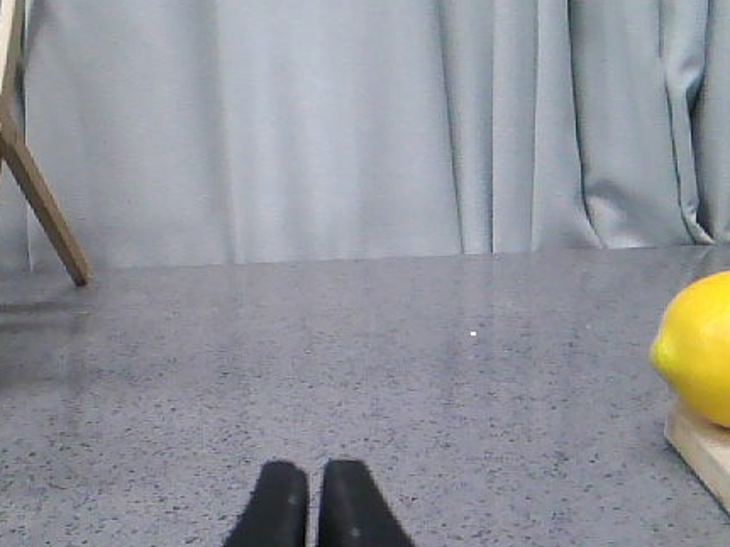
> Pixel (229,407) vs pixel (512,56): is the first one nearer the camera?
1. No
2. Yes
2. Yes
> I want to know how far pixel (107,453) is from the camera.
1. 89 millimetres
2. 824 millimetres
3. 186 millimetres
4. 392 millimetres
4. 392 millimetres
> Could you check which is nearer to the camera, pixel (339,246) or pixel (56,483)?
1. pixel (56,483)
2. pixel (339,246)
1. pixel (56,483)
